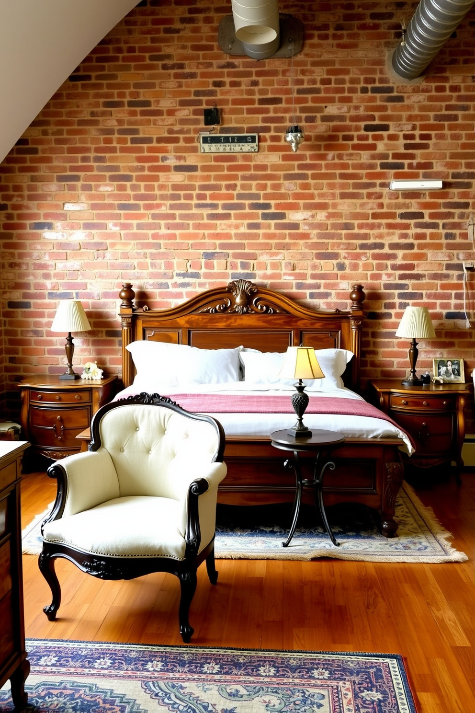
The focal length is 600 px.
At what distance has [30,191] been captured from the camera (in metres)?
5.31

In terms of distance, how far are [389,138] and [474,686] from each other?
4.23m

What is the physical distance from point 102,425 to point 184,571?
96cm

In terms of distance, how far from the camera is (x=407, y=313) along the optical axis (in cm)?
495

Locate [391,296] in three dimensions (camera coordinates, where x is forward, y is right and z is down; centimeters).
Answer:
(524, 133, -52)

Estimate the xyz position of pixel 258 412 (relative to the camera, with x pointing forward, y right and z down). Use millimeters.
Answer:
(3930, 138, 362)

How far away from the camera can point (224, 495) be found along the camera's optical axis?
3.73 metres

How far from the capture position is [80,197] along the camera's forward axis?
17.4ft

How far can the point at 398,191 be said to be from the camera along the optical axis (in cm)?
515

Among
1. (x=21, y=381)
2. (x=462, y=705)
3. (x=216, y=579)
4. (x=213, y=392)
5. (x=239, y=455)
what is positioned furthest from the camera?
(x=21, y=381)

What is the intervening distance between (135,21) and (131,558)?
14.9 feet

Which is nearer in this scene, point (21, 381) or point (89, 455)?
point (89, 455)

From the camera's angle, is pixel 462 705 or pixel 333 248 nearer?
pixel 462 705

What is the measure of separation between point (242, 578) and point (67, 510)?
99cm

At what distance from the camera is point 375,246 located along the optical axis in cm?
521

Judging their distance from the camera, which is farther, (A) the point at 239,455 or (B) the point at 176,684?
(A) the point at 239,455

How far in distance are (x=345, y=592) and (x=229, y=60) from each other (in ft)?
14.1

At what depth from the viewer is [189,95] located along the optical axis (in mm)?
5188

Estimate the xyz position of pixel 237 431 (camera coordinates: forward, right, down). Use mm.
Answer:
(3730, 1, 459)

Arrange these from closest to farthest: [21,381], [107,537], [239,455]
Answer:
[107,537]
[239,455]
[21,381]

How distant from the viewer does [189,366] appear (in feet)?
15.8

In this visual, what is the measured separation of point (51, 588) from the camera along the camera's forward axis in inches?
108

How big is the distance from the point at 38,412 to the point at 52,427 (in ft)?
0.59
